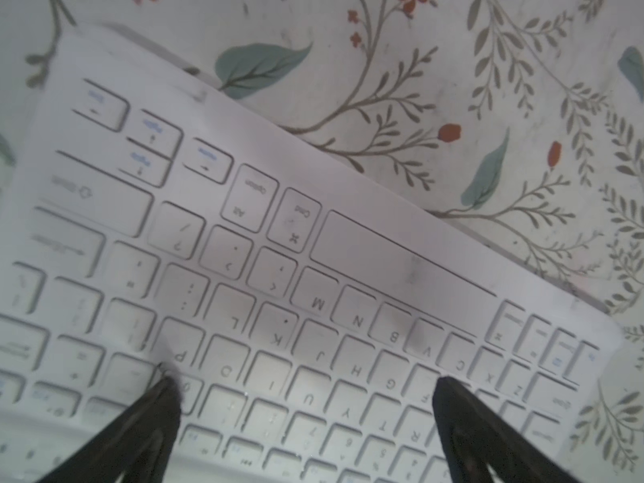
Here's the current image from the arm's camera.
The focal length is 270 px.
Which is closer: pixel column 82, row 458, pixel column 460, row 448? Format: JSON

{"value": "pixel column 82, row 458"}

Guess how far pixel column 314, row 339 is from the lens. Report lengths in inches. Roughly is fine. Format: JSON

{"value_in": 4}

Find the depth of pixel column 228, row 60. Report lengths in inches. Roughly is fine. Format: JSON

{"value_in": 3}

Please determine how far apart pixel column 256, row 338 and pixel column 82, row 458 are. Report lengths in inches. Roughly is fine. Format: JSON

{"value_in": 2}

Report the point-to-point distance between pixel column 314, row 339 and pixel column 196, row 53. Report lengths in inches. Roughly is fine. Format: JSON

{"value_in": 4}

